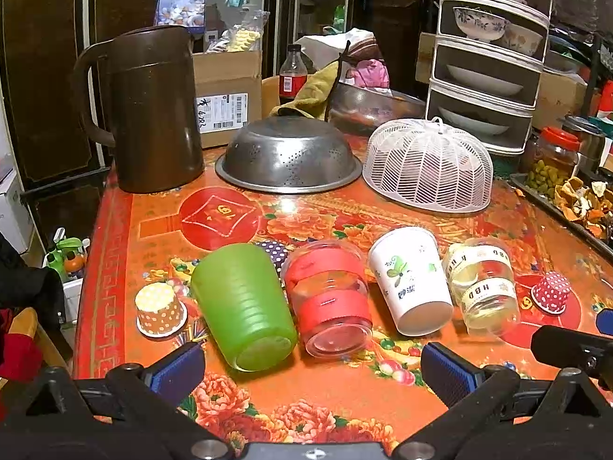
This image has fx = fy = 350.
> If a level laser beam moves upward across the image from its bottom, which of the steel colander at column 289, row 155 or the white paper cup at column 405, row 259 does it cross first?
The white paper cup.
> When carrying the brown jug past obstacles, does the arm need more clearance than with the white paper cup at column 405, row 259?
Yes.
> Which of the green plastic cup at column 235, row 285 or the steel colander would throw a shadow covering more area if both stood equally far from a single light?
The steel colander.
> If a pan meant to centre the brown jug went the right way but far too far, which edge of the view would the brown jug drift toward, left or right?
Right.
> If a lidar swept both from the same distance, which of the green plastic cup at column 235, row 285 or the steel colander would it hit with more beams?
The steel colander.
> What sign is the brown jug's horizontal offset from centre if leftward counts as positive, negative or positive?
Positive.
